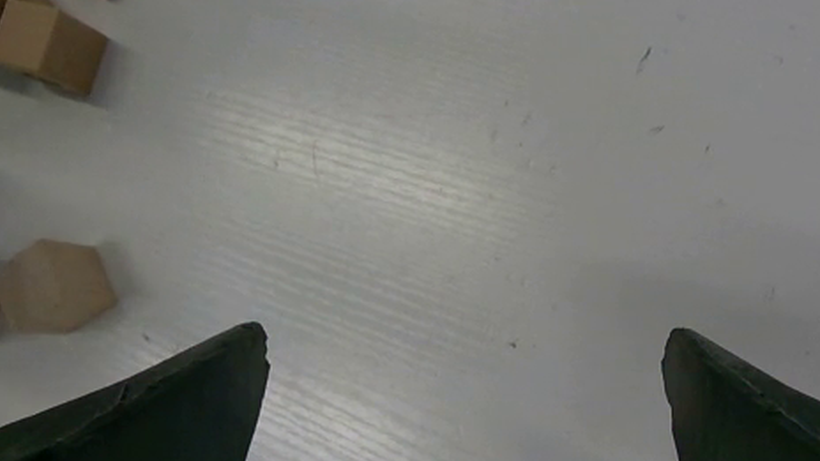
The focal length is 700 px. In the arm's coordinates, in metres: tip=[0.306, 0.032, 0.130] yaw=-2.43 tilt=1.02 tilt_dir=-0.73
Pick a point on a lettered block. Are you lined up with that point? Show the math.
Lettered block: at (39, 43)
Spot straight below the gripper: (545, 345)
Gap right in the image ≈ -0.213 m
Gap up in the image ≈ 0.130 m
Image right, in the arm's axes = (cos(yaw), sin(yaw)) = (cos(-2.43), sin(-2.43)) = (-0.757, -0.653)
Image up, in the arm's axes = (-sin(yaw), cos(yaw)) = (0.653, -0.757)
Move = gap right * image right + gap up * image up = -0.213 * (-0.757, -0.653) + 0.130 * (0.653, -0.757) = (0.246, 0.041) m
Goal = tip + move = (0.306, 0.032) + (0.246, 0.041) = (0.552, 0.073) m
Length of the move = sqrt(0.246^2 + 0.041^2) = 0.249 m
Lined up (within 0.02 m)? 0.249 >= 0.02, so no
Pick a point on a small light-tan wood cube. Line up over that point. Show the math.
Small light-tan wood cube: at (55, 287)
Spot straight below the gripper: (545, 345)
Gap right in the image ≈ -0.197 m
Gap up in the image ≈ 0.024 m
Image right, in the arm's axes = (cos(yaw), sin(yaw)) = (cos(-2.43), sin(-2.43)) = (-0.757, -0.653)
Image up, in the arm's axes = (-sin(yaw), cos(yaw)) = (0.653, -0.757)
Move = gap right * image right + gap up * image up = -0.197 * (-0.757, -0.653) + 0.024 * (0.653, -0.757) = (0.165, 0.110) m
Goal = tip + move = (0.306, 0.032) + (0.165, 0.110) = (0.471, 0.142) m
Length of the move = sqrt(0.165^2 + 0.110^2) = 0.198 m
Already lined up (within 0.02 m)? 0.198 >= 0.02, so no
